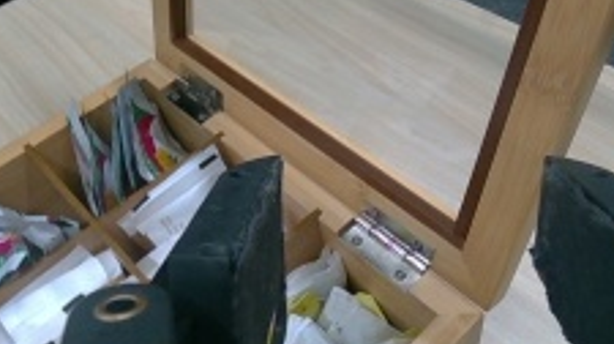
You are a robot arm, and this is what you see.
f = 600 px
the hinge located at (394, 249) width = 1.9 centimetres
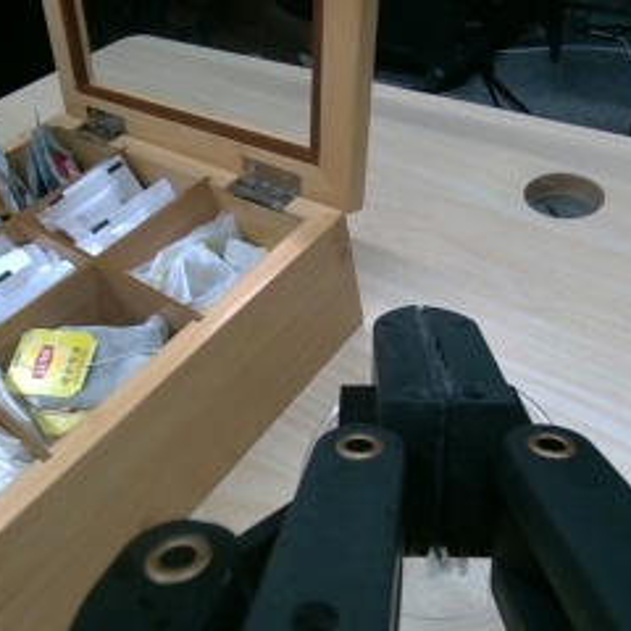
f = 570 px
the yellow tag located at (51, 361) width = 3.1 centimetres
